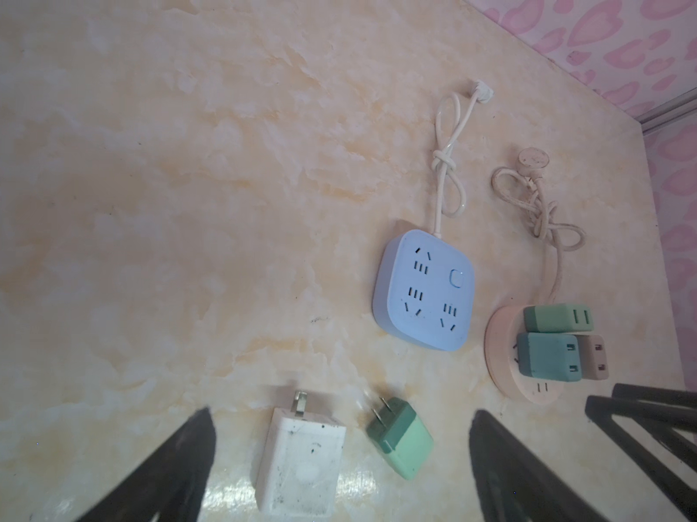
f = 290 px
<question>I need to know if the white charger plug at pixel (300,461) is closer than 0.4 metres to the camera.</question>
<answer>Yes.</answer>
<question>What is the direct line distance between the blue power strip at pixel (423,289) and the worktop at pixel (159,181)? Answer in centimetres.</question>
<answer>About 24.1 centimetres.</answer>
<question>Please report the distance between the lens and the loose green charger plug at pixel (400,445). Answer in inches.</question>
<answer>About 9.6 inches.</answer>
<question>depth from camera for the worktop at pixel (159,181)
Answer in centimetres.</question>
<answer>About 22.5 centimetres.</answer>
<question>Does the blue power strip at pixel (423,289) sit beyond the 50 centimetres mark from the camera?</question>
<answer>No.</answer>
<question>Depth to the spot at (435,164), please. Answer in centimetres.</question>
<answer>About 33.8 centimetres.</answer>
